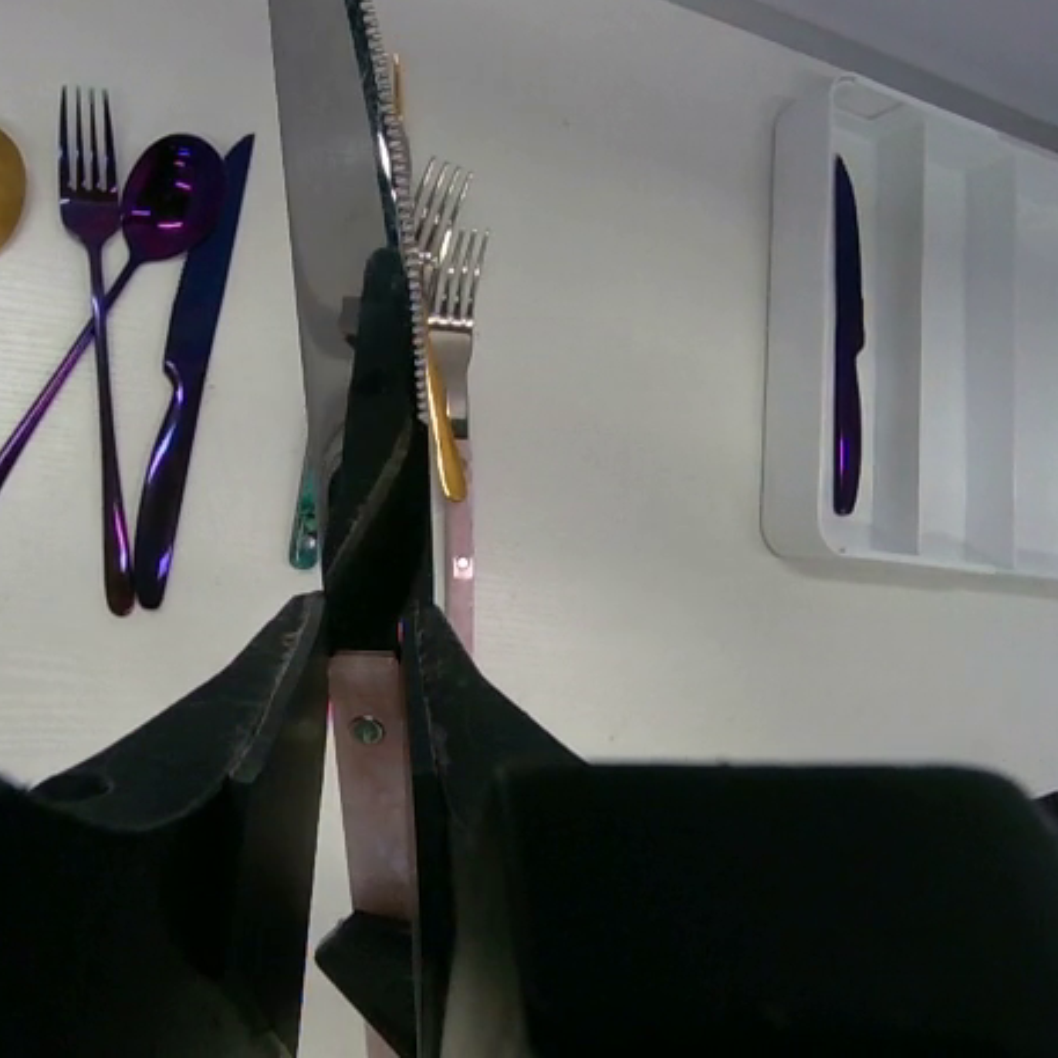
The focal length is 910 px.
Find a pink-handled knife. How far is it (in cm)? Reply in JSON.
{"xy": [325, 156], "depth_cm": 12.9}
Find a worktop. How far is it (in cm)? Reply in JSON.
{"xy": [642, 711], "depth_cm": 46.3}
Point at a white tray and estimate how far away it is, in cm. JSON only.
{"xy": [1024, 364], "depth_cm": 58.5}
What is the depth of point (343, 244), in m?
0.131
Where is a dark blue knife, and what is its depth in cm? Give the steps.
Pixel: (843, 341)
Endpoints: (849, 179), (849, 512)
Size in pixels = 512 − 179 = 333 px
Physical size ≈ 19.9 cm
Distance from the camera = focal length × physical size ÷ size in pixels = 910 × 19.9 ÷ 333 = 54.4 cm
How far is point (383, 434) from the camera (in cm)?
12.8
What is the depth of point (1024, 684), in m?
0.568
